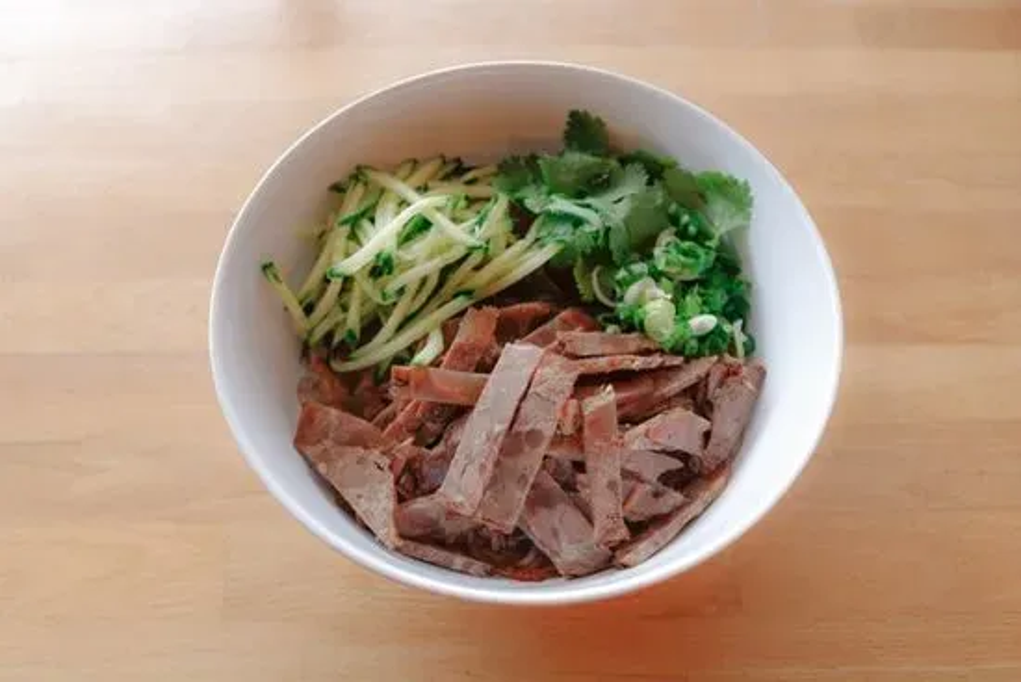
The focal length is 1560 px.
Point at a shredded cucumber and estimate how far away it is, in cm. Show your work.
Location: (405, 261)
Opposite edges: (297, 331), (509, 201)
Apparent span = sqrt((509 - 297)**2 + (331 - 201)**2) = 249 px
Real span ~ 7.7 cm
Distance from the camera = focal length * real span / apparent span = 1560 * 7.7 / 249 = 48.2 cm
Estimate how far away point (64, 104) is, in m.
0.57
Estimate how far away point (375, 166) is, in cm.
50.3
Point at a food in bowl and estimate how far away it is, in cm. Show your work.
Location: (526, 355)
Opposite edges: (299, 419), (749, 300)
Apparent span = sqrt((749 - 299)**2 + (419 - 300)**2) = 465 px
Real span ~ 14.0 cm
Distance from the camera = focal length * real span / apparent span = 1560 * 14.0 / 465 = 47.0 cm
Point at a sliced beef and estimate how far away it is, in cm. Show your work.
Location: (526, 443)
Opposite edges: (492, 526), (561, 357)
Apparent span = sqrt((561 - 492)**2 + (526 - 357)**2) = 183 px
Real span ~ 5.3 cm
Distance from the camera = focal length * real span / apparent span = 1560 * 5.3 / 183 = 45.2 cm
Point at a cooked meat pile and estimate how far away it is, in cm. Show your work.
Location: (529, 445)
Opposite edges: (303, 452), (741, 433)
Apparent span = sqrt((741 - 303)**2 + (452 - 433)**2) = 438 px
Real span ~ 12.8 cm
Distance from the camera = focal length * real span / apparent span = 1560 * 12.8 / 438 = 45.6 cm
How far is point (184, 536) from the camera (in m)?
0.48
